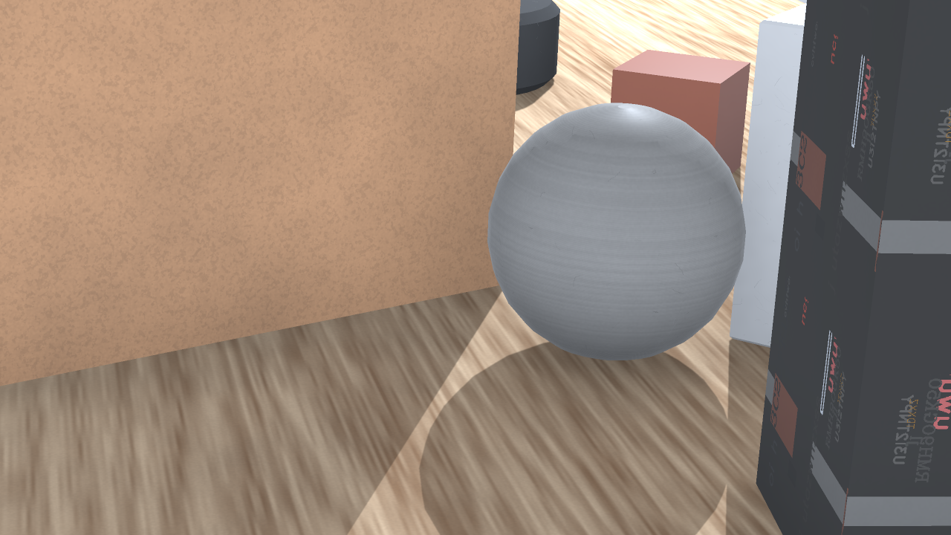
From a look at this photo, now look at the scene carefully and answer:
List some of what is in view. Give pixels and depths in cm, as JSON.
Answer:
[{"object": "ball", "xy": [617, 232], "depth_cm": 40.4}]

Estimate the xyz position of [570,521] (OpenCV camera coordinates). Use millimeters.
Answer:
(20, 54, 357)

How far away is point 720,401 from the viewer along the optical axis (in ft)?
1.377

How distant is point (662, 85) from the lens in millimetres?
587

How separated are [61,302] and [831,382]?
0.639 feet

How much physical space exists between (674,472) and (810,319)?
0.063 m

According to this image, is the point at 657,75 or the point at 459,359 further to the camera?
the point at 657,75

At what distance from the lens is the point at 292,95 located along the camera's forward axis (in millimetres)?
434

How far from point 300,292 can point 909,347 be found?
19.8cm

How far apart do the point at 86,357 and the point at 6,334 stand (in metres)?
0.023

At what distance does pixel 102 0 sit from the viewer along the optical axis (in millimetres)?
397

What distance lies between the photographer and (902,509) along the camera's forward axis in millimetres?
311

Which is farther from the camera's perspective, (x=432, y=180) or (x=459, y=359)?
(x=432, y=180)

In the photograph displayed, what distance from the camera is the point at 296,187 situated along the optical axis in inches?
17.45

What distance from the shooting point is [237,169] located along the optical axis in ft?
1.415

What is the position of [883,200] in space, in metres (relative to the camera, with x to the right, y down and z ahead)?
(0.071, -0.012, 0.292)

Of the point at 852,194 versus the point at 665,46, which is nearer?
the point at 852,194

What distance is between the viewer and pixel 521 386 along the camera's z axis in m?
0.424
